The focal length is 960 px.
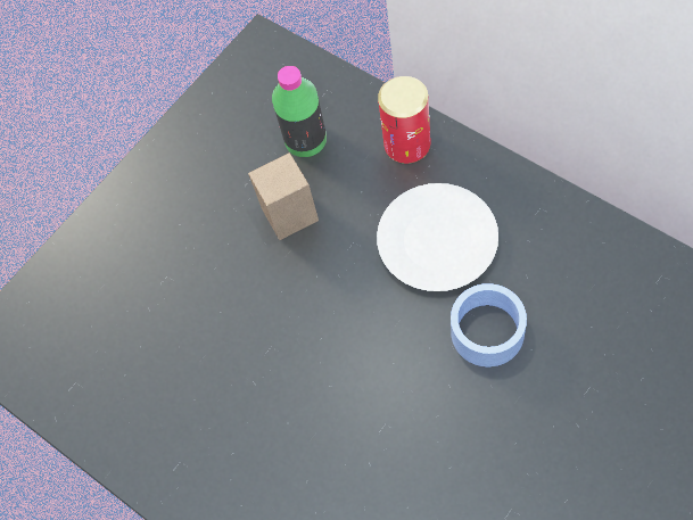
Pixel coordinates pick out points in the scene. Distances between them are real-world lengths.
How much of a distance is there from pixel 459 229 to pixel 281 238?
0.795 ft

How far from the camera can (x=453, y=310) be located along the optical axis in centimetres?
119.6

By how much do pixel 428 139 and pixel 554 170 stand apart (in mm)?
721

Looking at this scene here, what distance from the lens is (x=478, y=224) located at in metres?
1.29

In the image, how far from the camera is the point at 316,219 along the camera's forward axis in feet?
4.33

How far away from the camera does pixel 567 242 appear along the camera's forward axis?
1.27 metres

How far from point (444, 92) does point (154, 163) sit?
2.648 feet

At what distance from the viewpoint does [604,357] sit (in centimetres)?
119.8

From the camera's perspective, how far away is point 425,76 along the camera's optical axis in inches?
78.97

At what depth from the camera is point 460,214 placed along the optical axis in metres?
1.30

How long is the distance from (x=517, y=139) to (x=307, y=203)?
825 millimetres

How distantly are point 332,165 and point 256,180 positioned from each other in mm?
153

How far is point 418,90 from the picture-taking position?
125.7 cm

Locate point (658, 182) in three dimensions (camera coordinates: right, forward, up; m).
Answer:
(0.583, 1.778, 0.145)

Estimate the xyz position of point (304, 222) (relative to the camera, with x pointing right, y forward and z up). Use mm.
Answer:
(-57, 1312, 51)

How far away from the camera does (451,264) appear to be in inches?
50.09

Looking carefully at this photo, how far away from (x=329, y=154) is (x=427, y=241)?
201 millimetres

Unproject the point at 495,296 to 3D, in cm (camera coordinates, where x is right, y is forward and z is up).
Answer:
(18.9, 121.6, -4.6)
